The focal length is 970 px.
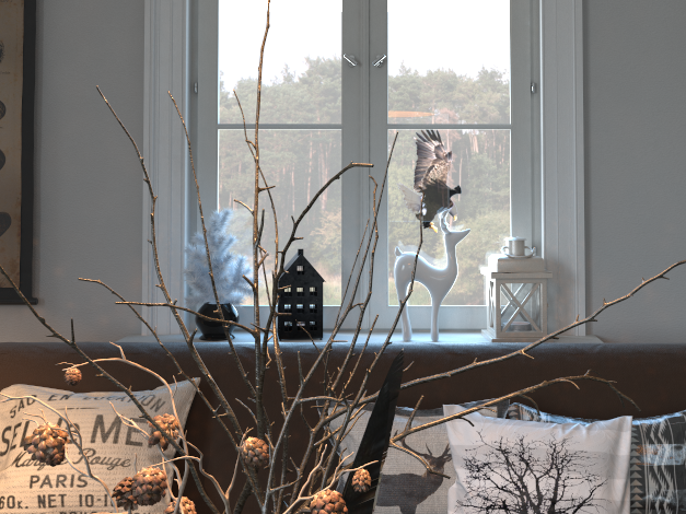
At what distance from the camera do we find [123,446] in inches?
96.0

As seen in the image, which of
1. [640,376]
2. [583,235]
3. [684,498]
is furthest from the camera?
[583,235]

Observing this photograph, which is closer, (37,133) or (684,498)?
(684,498)

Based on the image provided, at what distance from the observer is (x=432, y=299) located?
9.91 ft

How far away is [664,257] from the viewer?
10.2 ft

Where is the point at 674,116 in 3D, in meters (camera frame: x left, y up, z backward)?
(-1.08, 0.46, -3.08)

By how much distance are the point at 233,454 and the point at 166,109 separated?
47.3 inches

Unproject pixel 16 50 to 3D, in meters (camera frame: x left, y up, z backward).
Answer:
(1.06, 0.67, -3.20)

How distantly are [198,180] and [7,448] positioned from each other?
3.62ft

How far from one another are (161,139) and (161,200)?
0.66 ft

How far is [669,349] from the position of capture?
2582 mm

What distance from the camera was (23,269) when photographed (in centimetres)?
324

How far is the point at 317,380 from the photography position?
261 centimetres

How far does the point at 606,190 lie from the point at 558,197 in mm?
161

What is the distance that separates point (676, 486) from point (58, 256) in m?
2.06

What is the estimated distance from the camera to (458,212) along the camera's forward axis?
3.20 metres

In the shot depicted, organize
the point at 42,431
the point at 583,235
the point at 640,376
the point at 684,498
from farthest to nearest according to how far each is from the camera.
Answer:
1. the point at 583,235
2. the point at 640,376
3. the point at 684,498
4. the point at 42,431

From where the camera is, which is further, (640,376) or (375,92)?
(375,92)

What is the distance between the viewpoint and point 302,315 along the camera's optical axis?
3.08 meters

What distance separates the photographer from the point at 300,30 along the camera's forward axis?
3.20 m

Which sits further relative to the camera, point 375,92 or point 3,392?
point 375,92

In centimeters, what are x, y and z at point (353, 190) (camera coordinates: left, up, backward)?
(-4, 22, -322)

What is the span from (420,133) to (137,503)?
230cm
